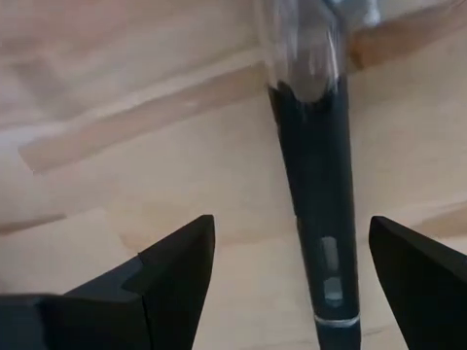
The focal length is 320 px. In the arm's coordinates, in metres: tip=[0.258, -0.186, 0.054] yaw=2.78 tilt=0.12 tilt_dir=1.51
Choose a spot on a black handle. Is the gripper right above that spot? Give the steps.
Black handle: pixel (320, 194)
Where the gripper would land: (291, 197)
Offset right in the picture ≈ 0.012 m
Offset up in the picture ≈ 0.003 m
Picture right, in the arm's axes = (cos(yaw), sin(yaw)) = (cos(2.78), sin(2.78)) = (-0.935, 0.354)
Picture up, in the arm's axes = (-sin(yaw), cos(yaw)) = (-0.354, -0.935)
Move = offset right * picture right + offset up * picture up = 0.012 * (-0.935, 0.354) + 0.003 * (-0.354, -0.935) = (-0.012, 0.001) m
Goal = tip + move = (0.258, -0.186) + (-0.012, 0.001) = (0.246, -0.185) m
Length of the move = sqrt((-0.012)^2 + 0.001^2) = 0.012 m
Lined up (within 0.02 m)? 0.012 < 0.02, so yes
